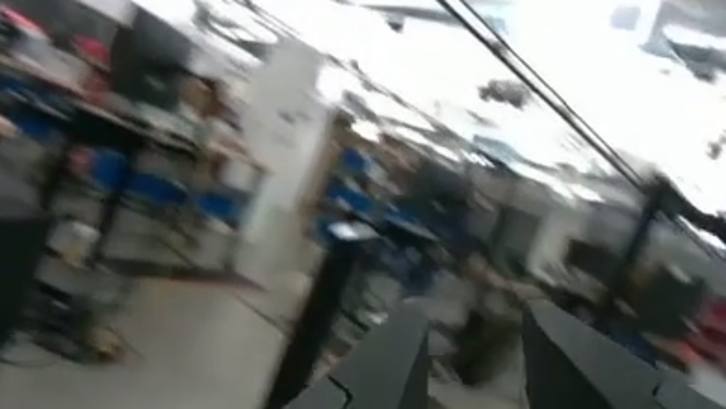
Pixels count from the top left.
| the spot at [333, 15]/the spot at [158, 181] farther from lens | The spot at [333, 15]. |
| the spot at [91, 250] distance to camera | 3.39 m. |
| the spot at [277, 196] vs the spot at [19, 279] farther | The spot at [277, 196]. |
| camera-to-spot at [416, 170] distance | 4.75 m. |
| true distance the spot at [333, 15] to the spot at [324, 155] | 1.17 m. |
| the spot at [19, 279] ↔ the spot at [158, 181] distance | 1.27 m. |
